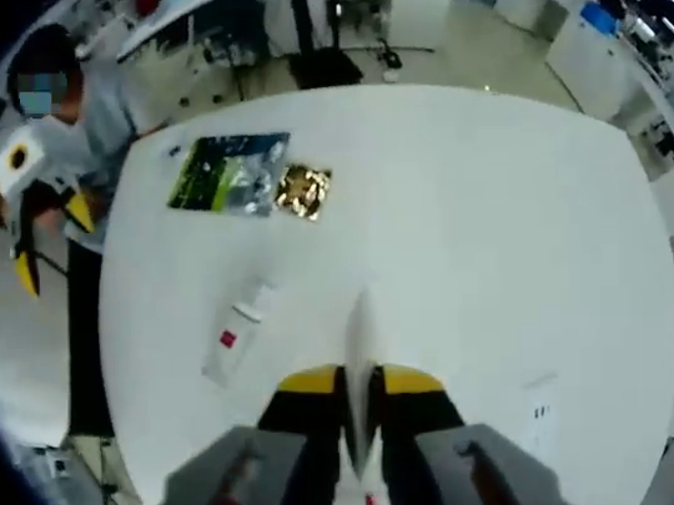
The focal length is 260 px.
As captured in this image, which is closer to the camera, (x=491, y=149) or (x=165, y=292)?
(x=165, y=292)

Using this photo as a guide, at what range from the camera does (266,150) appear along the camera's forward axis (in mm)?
311

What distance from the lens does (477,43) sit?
1.454 meters

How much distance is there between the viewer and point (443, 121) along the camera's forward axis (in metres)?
0.313

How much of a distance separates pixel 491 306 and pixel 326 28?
180.3 centimetres

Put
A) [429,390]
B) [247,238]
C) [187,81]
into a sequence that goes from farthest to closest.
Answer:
[187,81] > [247,238] > [429,390]

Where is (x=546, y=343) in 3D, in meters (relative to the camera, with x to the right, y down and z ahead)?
(0.247, 0.112, 0.224)

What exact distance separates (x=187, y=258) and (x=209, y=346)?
0.106 metres

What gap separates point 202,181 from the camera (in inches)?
12.06

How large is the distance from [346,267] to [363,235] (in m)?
0.039

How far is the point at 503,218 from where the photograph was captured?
269 millimetres

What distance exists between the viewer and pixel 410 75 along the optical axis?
131.2 cm

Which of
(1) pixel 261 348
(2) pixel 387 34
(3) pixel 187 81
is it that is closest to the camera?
(1) pixel 261 348

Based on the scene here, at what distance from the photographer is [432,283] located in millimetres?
256

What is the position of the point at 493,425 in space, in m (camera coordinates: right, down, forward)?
(0.170, 0.198, 0.206)

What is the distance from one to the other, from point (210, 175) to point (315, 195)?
0.493 feet

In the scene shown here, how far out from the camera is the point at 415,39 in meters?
1.312

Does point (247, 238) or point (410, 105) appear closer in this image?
point (247, 238)

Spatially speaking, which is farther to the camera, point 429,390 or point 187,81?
point 187,81

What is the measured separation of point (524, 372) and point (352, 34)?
1.991 meters

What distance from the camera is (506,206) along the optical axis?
273 mm

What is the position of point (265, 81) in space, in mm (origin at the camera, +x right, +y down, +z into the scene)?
(-482, -1078, 1361)

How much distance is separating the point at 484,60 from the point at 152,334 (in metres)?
2.381
